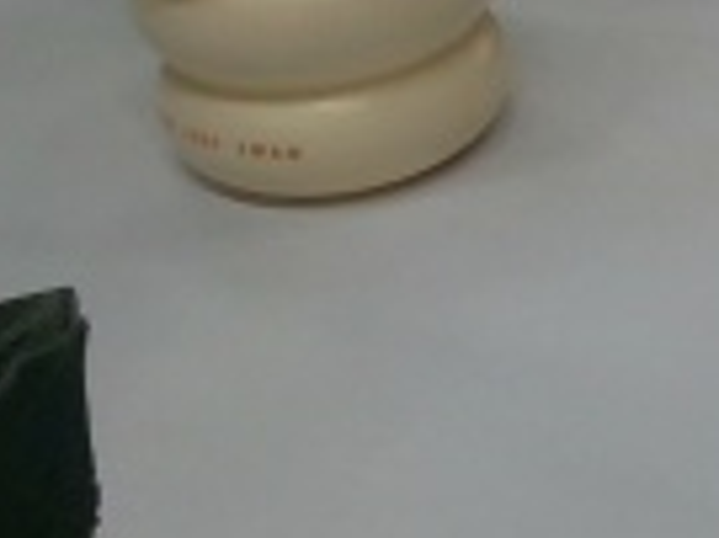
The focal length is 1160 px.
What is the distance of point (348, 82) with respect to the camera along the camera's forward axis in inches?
11.70

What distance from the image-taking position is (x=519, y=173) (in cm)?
31.7

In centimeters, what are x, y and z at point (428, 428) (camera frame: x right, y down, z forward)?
(1.5, 3.3, 23.8)

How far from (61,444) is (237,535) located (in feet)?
0.460

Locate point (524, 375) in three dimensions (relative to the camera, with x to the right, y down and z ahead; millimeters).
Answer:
(36, 23, 246)

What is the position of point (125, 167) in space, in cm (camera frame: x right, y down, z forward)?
(-6.9, -3.0, 35.4)

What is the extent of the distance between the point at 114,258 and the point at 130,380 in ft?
0.182

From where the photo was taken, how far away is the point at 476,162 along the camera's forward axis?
32.4 centimetres

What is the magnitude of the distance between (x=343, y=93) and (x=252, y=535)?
12.5 centimetres

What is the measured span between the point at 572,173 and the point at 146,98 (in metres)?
0.154

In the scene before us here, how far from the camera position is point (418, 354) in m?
0.258

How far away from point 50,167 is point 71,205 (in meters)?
0.027

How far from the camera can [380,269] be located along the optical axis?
0.288 metres

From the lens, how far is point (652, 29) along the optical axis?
14.97 inches

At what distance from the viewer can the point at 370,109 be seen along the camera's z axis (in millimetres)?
301

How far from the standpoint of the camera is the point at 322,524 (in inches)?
8.67

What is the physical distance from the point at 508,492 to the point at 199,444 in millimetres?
67

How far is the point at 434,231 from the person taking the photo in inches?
11.73
